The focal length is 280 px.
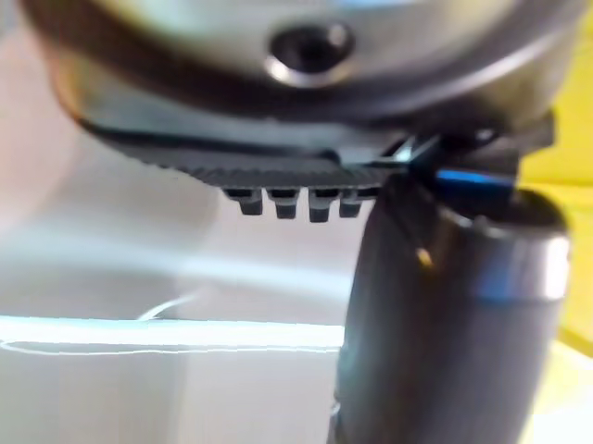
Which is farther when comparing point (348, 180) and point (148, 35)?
point (348, 180)

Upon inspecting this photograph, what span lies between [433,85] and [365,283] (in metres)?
0.04

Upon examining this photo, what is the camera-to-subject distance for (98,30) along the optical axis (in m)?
0.04

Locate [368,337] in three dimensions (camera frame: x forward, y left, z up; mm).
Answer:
(63, -14, -23)

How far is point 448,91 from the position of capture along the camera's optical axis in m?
0.04

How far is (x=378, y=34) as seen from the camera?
0.04 meters

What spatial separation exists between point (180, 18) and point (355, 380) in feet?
0.26

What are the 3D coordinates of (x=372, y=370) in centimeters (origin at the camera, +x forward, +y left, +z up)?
(6.2, -1.4, -3.0)

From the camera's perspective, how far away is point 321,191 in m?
0.10

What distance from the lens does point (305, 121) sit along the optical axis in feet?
0.15

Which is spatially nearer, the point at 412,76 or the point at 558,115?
the point at 412,76

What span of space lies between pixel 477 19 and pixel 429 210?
1.09 inches

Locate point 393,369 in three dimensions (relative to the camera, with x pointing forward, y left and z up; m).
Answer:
(0.057, -0.017, -0.027)

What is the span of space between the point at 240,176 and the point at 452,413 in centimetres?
6.9

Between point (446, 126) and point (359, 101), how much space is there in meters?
0.02

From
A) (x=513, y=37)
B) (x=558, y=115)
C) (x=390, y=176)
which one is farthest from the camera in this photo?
(x=558, y=115)

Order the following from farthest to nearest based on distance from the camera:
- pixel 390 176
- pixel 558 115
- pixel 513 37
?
pixel 558 115
pixel 390 176
pixel 513 37

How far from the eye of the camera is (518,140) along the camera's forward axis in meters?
0.05

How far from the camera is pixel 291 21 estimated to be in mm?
43

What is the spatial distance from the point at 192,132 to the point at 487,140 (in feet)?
0.17

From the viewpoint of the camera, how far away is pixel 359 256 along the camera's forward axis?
0.07m

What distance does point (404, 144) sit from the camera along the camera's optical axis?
0.169 ft
